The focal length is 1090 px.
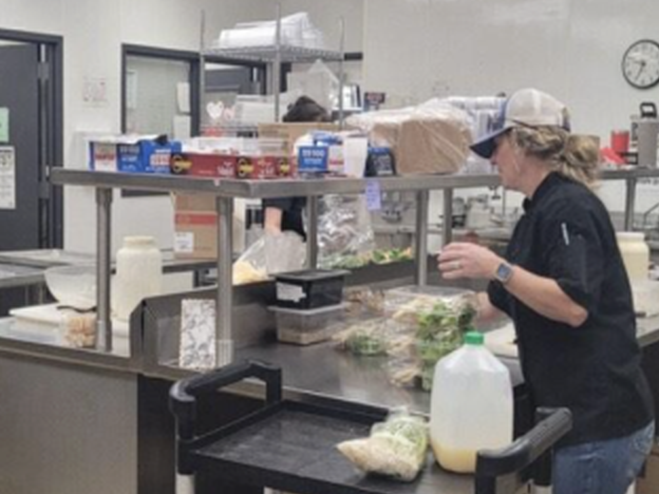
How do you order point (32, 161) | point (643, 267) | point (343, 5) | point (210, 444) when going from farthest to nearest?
point (343, 5) → point (32, 161) → point (643, 267) → point (210, 444)

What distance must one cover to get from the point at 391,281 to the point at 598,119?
3979 mm

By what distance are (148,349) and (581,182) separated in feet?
3.64

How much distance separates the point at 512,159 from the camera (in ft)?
8.34

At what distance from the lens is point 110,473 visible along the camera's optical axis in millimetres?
2859

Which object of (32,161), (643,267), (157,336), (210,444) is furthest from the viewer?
(32,161)

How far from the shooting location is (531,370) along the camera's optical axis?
2.45 metres

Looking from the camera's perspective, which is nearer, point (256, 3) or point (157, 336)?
point (157, 336)

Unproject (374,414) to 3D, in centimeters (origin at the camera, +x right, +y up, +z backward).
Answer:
(9, -35, -226)

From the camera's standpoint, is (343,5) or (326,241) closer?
(326,241)

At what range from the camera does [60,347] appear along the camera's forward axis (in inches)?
113

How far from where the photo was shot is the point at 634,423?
2445 mm

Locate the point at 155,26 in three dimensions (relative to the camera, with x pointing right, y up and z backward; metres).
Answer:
(-1.23, 1.55, -7.68)

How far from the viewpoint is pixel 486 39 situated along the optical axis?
25.0 feet

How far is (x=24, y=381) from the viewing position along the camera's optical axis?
118 inches

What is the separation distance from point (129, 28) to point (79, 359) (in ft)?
16.5

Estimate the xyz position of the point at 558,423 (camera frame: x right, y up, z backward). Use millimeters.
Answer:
(408, -314, -1928)

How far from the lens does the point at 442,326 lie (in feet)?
8.83

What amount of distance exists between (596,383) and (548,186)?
453 mm

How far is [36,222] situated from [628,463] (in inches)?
209

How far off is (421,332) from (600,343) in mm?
487

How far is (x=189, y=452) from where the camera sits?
1954 millimetres

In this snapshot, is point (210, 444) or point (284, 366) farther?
point (284, 366)
